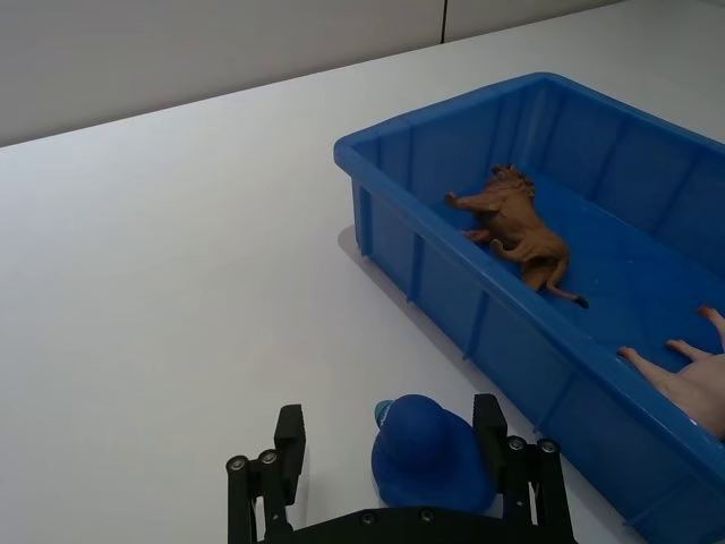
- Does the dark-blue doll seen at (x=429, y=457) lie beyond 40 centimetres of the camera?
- No.
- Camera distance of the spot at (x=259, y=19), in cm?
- 41.8 centimetres.
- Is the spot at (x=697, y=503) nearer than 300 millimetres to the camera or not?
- Yes.
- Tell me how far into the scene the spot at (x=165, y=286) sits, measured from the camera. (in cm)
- 25.6 centimetres.
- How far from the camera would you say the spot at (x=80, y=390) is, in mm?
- 209 millimetres.
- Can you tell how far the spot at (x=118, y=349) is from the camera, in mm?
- 225 millimetres.
